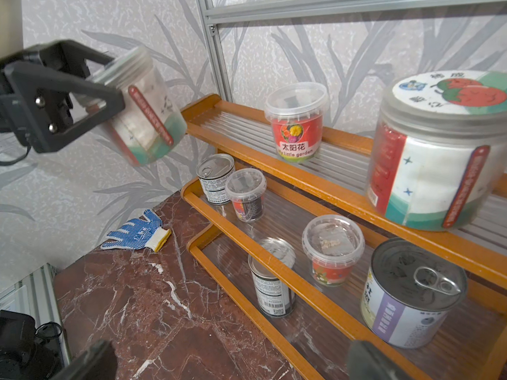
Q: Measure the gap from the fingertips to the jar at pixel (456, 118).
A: 173 millimetres
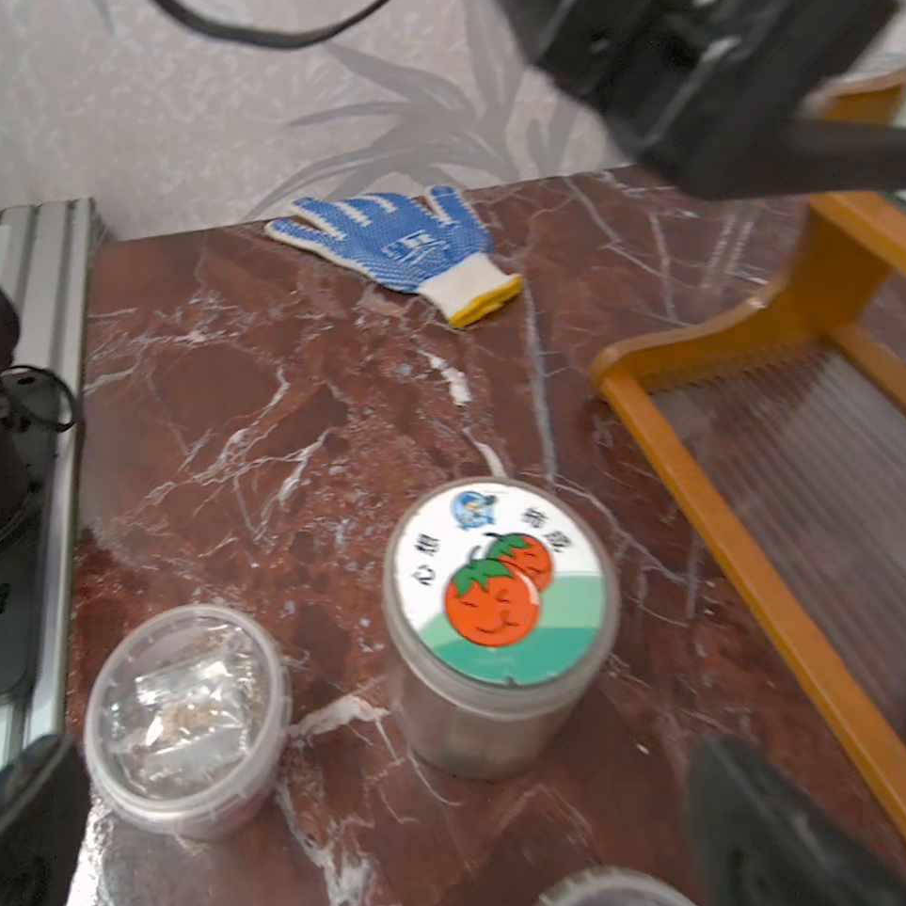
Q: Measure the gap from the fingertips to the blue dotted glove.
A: 447 millimetres
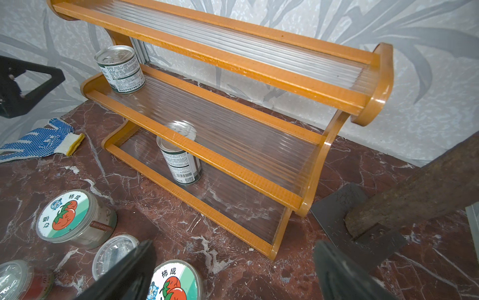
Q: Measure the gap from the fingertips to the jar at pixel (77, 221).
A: 333 millimetres
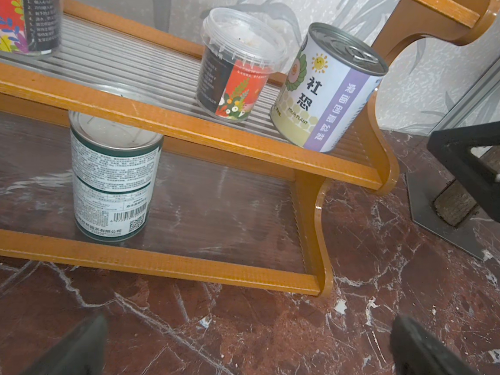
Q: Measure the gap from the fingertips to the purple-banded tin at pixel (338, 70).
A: 190 millimetres
